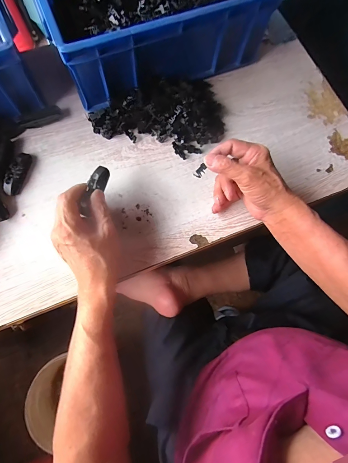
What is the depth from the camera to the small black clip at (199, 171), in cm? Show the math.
Edge pixels: (205, 164), (195, 177)
Actual size parallel to the image plane ≈ 2.2 cm
Apparent size = √((205 - 195)² + (177 - 164)²) = 16 px
Focal length ≈ 270 px
Depth = focal length · actual size / apparent size = 270 · 2.2 / 16 = 37.1 cm
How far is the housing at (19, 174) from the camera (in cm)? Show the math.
Edge pixels: (24, 153), (7, 195)
Actual size parallel to the image plane ≈ 7.1 cm
Apparent size = √((24 - 7)² + (195 - 153)²) = 45 px
Depth = focal length · actual size / apparent size = 270 · 7.1 / 45 = 42.6 cm
